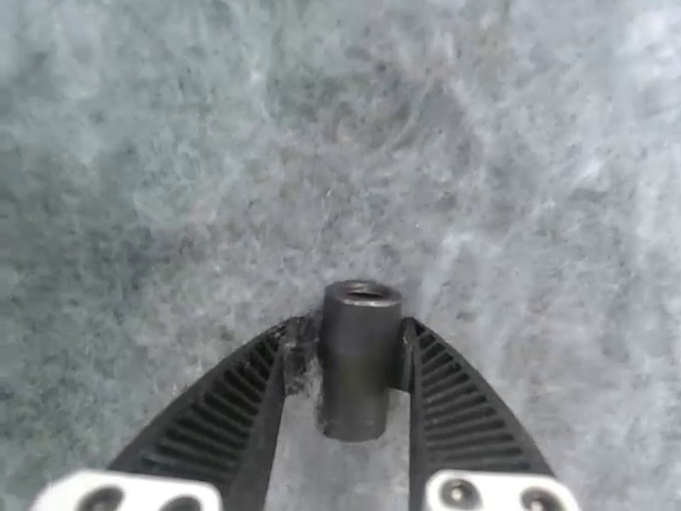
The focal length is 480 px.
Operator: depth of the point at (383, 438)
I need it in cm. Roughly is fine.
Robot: 14 centimetres or so.
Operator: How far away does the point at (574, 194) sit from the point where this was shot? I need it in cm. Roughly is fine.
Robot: 13 centimetres or so.
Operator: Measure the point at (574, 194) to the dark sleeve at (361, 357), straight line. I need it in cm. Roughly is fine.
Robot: About 7 centimetres.
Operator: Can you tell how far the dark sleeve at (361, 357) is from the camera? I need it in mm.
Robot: Around 115 millimetres.
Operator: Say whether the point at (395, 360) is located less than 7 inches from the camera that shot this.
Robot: Yep
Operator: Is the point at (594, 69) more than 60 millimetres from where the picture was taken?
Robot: Yep
